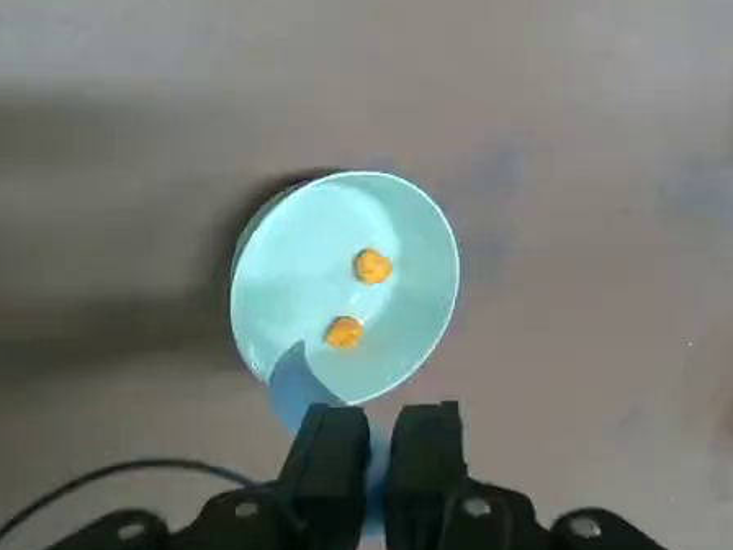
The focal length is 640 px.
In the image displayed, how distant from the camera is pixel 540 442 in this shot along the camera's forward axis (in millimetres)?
471

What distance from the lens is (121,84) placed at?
282 mm

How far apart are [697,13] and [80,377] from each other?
1.471 ft

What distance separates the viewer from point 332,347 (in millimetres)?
356

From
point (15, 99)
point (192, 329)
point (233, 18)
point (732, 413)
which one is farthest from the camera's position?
point (732, 413)

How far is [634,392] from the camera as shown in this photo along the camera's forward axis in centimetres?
50.5

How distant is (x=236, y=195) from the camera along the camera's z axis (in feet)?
1.044

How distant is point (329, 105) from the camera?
1.066 feet

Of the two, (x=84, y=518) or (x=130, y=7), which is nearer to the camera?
(x=130, y=7)

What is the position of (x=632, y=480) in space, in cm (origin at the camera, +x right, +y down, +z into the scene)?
(23.1, 17.8, 53.9)

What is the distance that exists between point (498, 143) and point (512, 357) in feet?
0.492

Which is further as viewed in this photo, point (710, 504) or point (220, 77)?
point (710, 504)

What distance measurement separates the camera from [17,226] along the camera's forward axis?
0.283 metres

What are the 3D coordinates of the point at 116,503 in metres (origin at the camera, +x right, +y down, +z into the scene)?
(-0.126, 0.116, 0.340)

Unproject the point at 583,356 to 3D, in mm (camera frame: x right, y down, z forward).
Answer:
(162, 61, 465)

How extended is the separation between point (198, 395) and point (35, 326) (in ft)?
0.279

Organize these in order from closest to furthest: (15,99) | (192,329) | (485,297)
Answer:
1. (15,99)
2. (192,329)
3. (485,297)

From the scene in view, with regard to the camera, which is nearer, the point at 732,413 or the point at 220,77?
the point at 220,77

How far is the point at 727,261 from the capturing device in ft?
1.685

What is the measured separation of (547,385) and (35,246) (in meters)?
0.336

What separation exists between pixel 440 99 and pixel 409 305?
0.118 m

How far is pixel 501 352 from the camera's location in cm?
42.7

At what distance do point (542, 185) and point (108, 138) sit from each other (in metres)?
0.255
